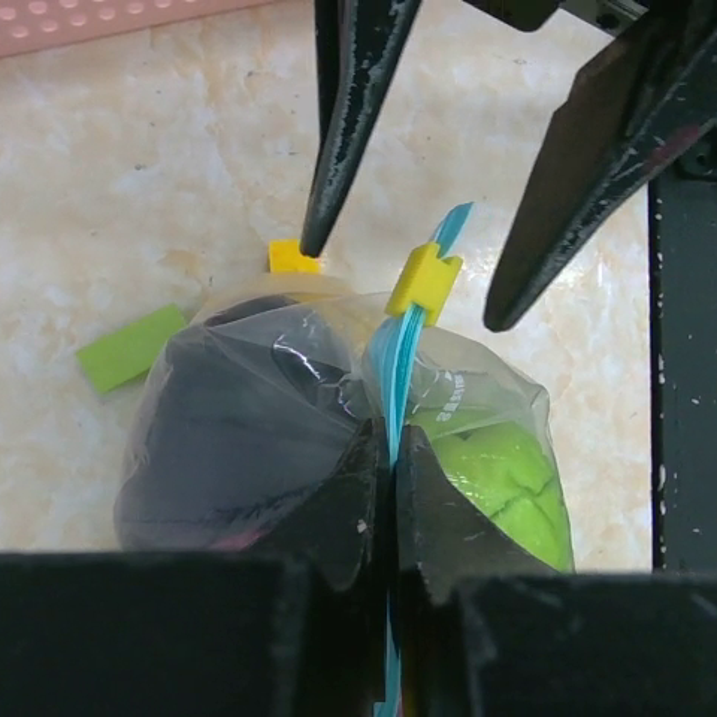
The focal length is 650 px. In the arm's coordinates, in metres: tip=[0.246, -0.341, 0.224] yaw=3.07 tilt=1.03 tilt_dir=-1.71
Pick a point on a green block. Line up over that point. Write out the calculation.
Green block: at (114, 359)
Spot straight below the gripper: (344, 453)
Offset right in the picture ~ -0.117 m
Offset up in the picture ~ 0.045 m
Picture right, in the arm's axes = (cos(yaw), sin(yaw)) = (cos(3.07), sin(3.07)) = (-0.997, 0.072)
Picture up, in the arm's axes = (-sin(yaw), cos(yaw)) = (-0.072, -0.997)
Move = offset right * picture right + offset up * picture up = -0.117 * (-0.997, 0.072) + 0.045 * (-0.072, -0.997) = (0.113, -0.053) m
Target = tip + move = (0.246, -0.341) + (0.113, -0.053) = (0.359, -0.394) m
Distance to move = sqrt(0.113**2 + (-0.053)**2) = 0.125 m
Already lined up (within 0.02 m)? 0.125 >= 0.02, so no
